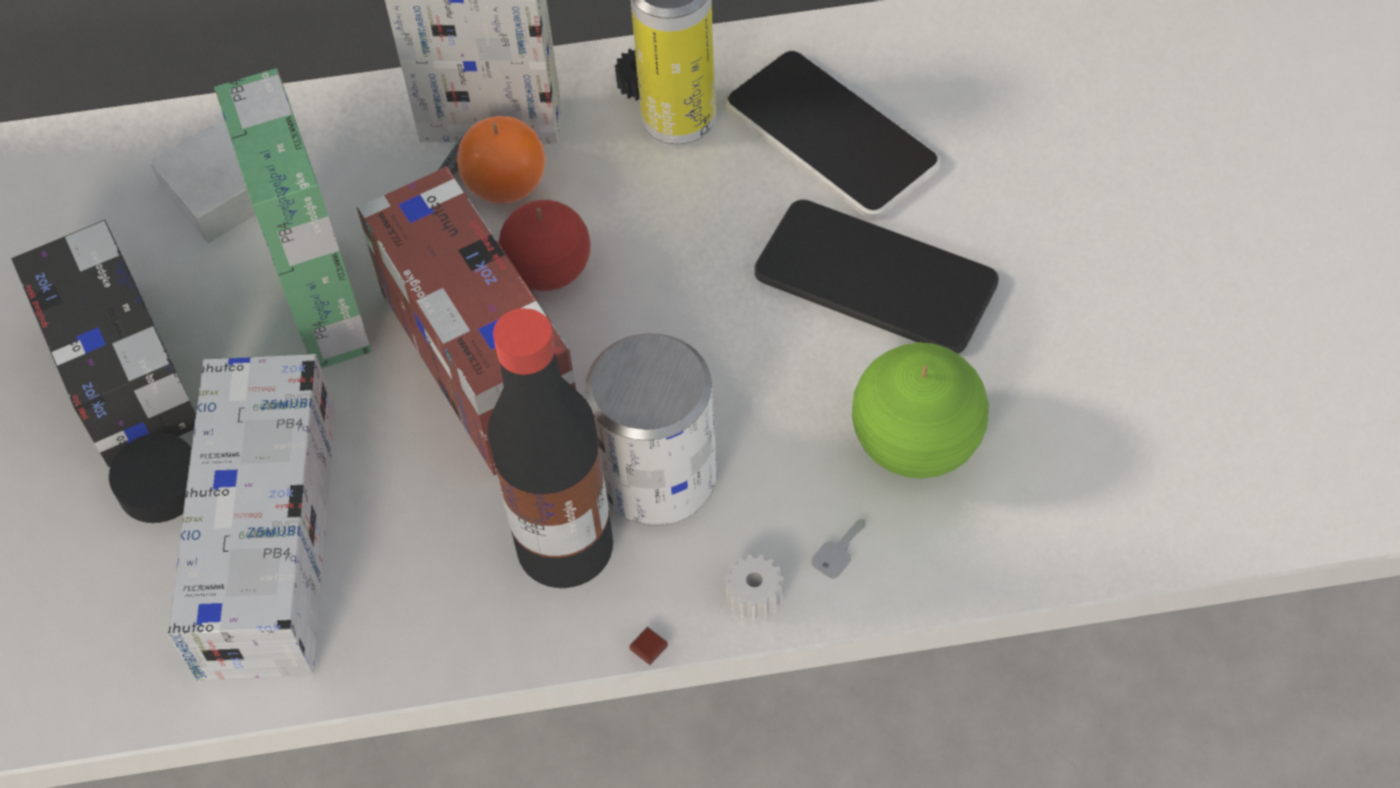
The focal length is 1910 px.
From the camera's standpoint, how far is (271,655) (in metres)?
1.112

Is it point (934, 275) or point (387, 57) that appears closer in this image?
point (934, 275)

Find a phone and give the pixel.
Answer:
(877, 275)

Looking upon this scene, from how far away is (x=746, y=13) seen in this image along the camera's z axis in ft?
5.656

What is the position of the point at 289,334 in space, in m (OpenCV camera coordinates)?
(-0.273, -0.040, 1.273)

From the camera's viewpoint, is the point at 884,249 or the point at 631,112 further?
the point at 631,112

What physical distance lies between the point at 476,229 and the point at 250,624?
0.283m

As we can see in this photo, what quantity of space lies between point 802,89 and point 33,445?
576mm

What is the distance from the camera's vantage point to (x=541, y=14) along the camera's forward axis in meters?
1.261

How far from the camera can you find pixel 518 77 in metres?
1.297

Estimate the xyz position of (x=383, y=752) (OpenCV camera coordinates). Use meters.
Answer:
(-0.306, 0.346, 1.846)

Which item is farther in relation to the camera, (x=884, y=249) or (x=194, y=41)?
(x=194, y=41)

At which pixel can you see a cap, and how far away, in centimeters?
(151,477), 119.4 centimeters

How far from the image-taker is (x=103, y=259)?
1221mm

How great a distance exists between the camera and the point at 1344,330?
1245mm

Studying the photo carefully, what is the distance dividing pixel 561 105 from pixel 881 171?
0.237 meters

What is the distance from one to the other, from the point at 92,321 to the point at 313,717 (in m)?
0.289

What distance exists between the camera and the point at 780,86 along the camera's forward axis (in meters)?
1.365

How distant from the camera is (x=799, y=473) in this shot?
47.29 inches
